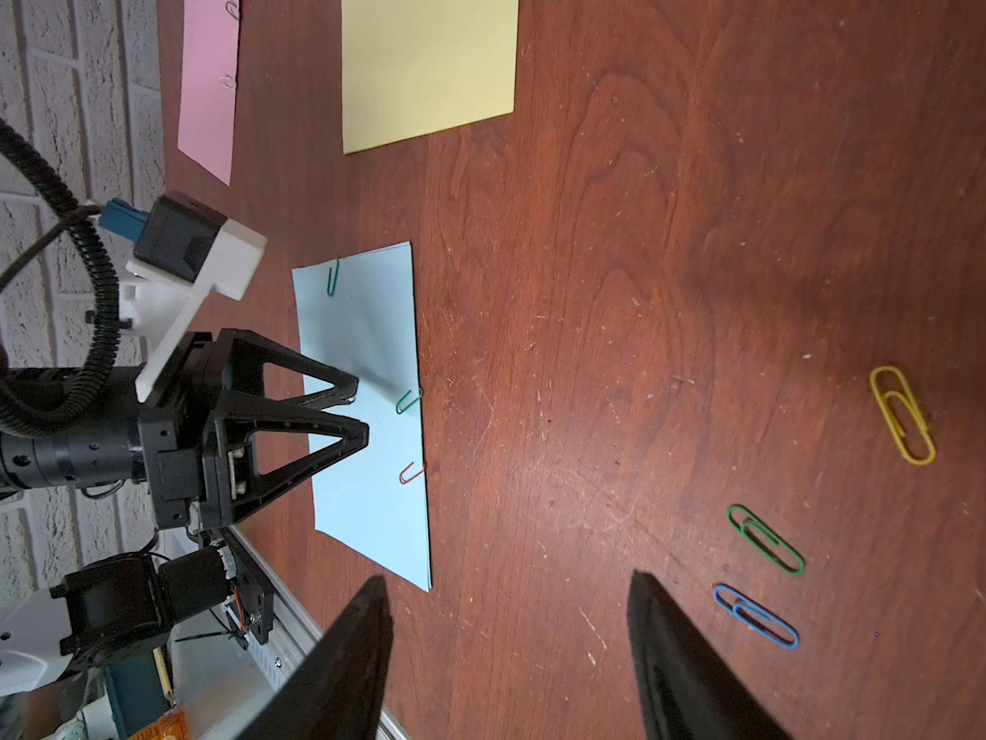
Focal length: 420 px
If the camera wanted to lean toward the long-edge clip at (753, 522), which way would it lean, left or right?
Right.

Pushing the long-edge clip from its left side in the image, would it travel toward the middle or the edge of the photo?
The edge.

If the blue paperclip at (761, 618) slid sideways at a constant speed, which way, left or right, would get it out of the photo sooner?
Right.

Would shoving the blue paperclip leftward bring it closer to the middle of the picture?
Yes.

